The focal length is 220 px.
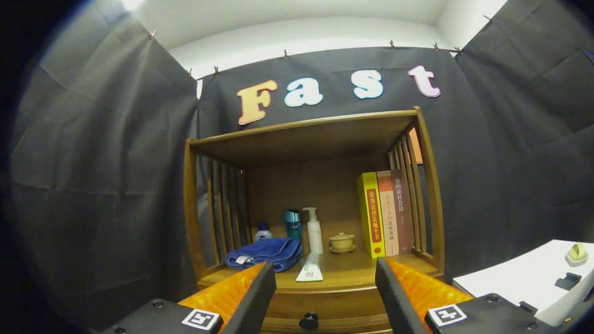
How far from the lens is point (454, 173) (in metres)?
0.997

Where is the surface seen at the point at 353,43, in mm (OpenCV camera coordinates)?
(433, -1204, 1512)

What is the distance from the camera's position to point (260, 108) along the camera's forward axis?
1303 millimetres

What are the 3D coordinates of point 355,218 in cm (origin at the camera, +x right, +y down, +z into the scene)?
(20.5, 20.9, 72.8)

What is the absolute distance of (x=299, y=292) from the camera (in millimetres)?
377

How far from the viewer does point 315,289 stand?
0.384 metres

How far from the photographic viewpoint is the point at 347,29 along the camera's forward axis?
1597 mm

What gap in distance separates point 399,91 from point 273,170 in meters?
0.975

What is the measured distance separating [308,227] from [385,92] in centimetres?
102.8

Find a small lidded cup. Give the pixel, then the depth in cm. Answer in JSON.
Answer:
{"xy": [341, 242], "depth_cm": 64.8}

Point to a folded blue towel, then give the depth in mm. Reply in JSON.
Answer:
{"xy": [264, 253], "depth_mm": 541}

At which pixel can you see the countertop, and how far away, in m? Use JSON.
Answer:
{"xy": [353, 272], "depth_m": 0.455}

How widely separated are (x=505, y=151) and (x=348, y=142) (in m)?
1.136

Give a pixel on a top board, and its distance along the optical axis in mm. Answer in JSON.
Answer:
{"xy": [306, 136], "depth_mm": 542}

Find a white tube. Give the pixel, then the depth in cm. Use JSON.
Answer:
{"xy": [309, 271], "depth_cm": 48.2}

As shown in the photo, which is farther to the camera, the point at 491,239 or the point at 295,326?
the point at 491,239

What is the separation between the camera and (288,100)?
127.8 cm

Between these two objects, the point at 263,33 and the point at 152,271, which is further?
the point at 263,33

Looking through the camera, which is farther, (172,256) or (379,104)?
(379,104)

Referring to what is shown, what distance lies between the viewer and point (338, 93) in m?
1.234

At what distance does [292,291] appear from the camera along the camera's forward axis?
1.259ft

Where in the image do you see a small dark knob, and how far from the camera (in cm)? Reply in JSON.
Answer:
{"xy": [308, 322], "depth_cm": 34.3}

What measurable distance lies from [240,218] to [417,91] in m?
1.301
